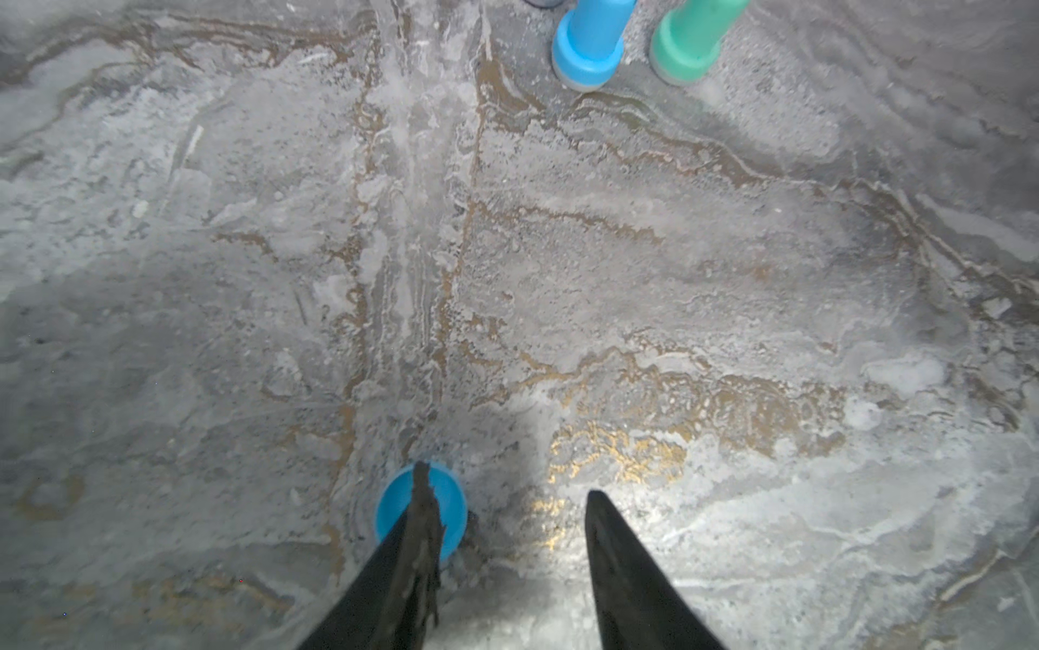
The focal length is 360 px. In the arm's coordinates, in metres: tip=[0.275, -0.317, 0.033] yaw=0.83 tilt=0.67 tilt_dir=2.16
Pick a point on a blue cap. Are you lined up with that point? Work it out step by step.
Blue cap: pixel (586, 44)
Going straight down, the gripper lands at: (499, 488)
Error right in the picture ≈ 0.027 m
Error up in the picture ≈ 0.139 m
Picture right, in the arm's axes = (cos(yaw), sin(yaw)) = (cos(0.83), sin(0.83)) = (0.675, 0.738)
Picture up, in the arm's axes = (-sin(yaw), cos(yaw)) = (-0.738, 0.675)
Move = error right × picture right + error up × picture up = 0.027 × (0.675, 0.738) + 0.139 × (-0.738, 0.675) = (-0.084, 0.114) m
Target = tip + move = (0.275, -0.317) + (-0.084, 0.114) = (0.191, -0.203) m
Length of the move = √((-0.084)² + 0.114²) = 0.142 m
Lined up (within 0.02 m)? 0.142 ≥ 0.02, so no
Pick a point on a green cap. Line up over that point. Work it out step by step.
Green cap: pixel (694, 25)
Going straight down, the gripper lands at: (499, 488)
Error right in the picture ≈ 0.066 m
Error up in the picture ≈ 0.147 m
Picture right, in the arm's axes = (cos(yaw), sin(yaw)) = (cos(0.83), sin(0.83)) = (0.675, 0.738)
Picture up, in the arm's axes = (-sin(yaw), cos(yaw)) = (-0.738, 0.675)
Move = error right × picture right + error up × picture up = 0.066 × (0.675, 0.738) + 0.147 × (-0.738, 0.675) = (-0.064, 0.148) m
Target = tip + move = (0.275, -0.317) + (-0.064, 0.148) = (0.211, -0.169) m
Length of the move = √((-0.064)² + 0.148²) = 0.161 m
Lined up already (within 0.02 m)? 0.161 ≥ 0.02, so no
